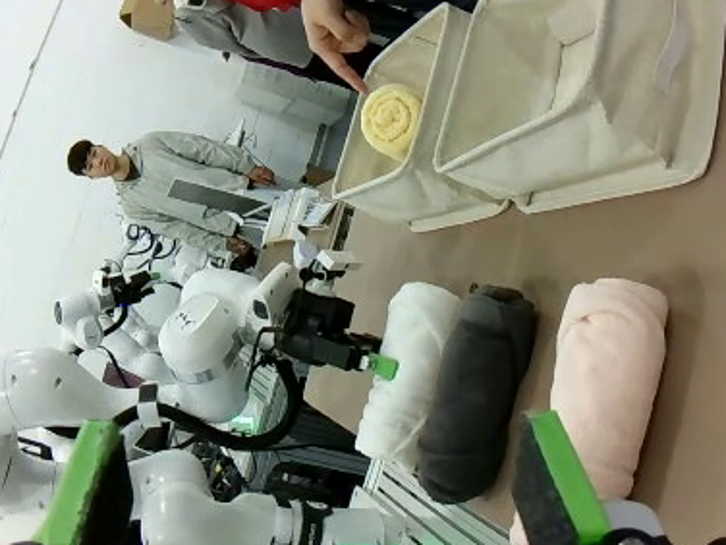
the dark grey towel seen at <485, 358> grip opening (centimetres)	7.6
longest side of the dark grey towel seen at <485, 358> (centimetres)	20.8
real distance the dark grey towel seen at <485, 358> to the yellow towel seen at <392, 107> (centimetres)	30.5
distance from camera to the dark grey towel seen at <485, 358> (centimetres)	63.0
